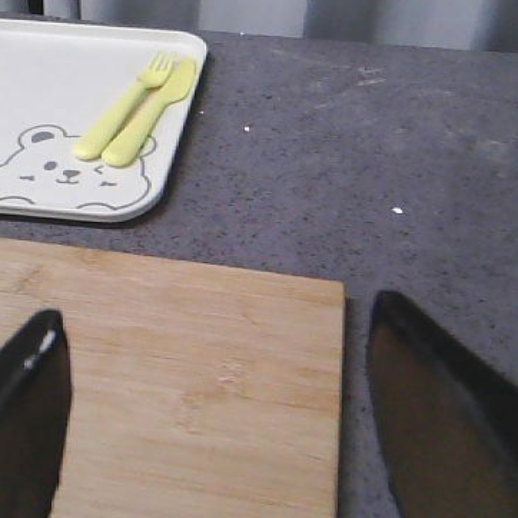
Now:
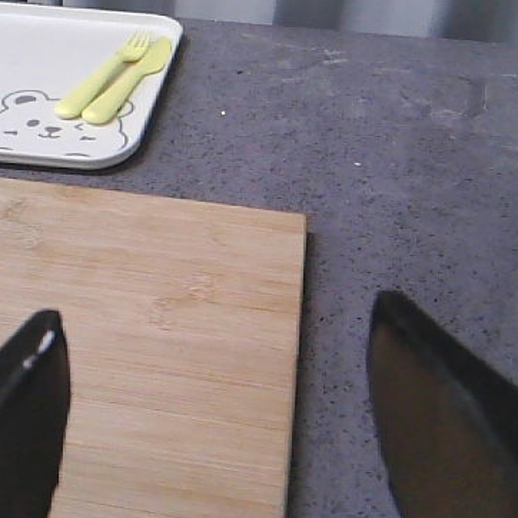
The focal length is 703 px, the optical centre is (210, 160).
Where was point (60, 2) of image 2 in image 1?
[79, 15]
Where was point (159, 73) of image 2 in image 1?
[183, 101]
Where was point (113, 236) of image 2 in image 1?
[135, 313]
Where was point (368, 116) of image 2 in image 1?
[408, 150]
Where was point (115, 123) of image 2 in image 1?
[136, 165]
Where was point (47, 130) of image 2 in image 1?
[66, 175]
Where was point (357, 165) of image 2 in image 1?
[397, 212]
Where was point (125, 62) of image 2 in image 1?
[147, 89]
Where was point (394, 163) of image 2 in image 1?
[437, 209]
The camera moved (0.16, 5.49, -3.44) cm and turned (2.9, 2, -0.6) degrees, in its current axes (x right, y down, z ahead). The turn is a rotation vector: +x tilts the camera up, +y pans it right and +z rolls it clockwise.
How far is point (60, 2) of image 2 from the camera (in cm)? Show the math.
Match in image 1: (79, 15)
Lens distortion: small
With the camera's turn undone = (79, 15) rotated by (-2.9, -2, 0.6) degrees = (56, 49)
Disparity in y = 49 - 2 = 47 px
Pixels from centre = 49 - 160 = -111 px
Depth = (focal length * move down - pixels from centre * move ahead) / disparity = (703 * 5.49 - (-111) * (-3.44)) / 47 = (3859.47 - 381.84) / 47 = 3477.63 / 47 = 74.0 cm
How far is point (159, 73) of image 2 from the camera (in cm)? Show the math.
Match in image 1: (183, 101)
Lens distortion: small
With the camera's turn undone = (183, 101) rotated by (-2.9, -2, 0.6) degrees = (159, 136)
Disparity in y = 136 - 73 = 63 px
Pixels from centre = 136 - 160 = -24 px
Depth = (focal length * move down - pixels from centre * move ahead) / disparity = (703 * 5.49 - (-24) * (-3.44)) / 63 = (3859.47 - 82.56) / 63 = 3776.91 / 63 = 60.0 cm
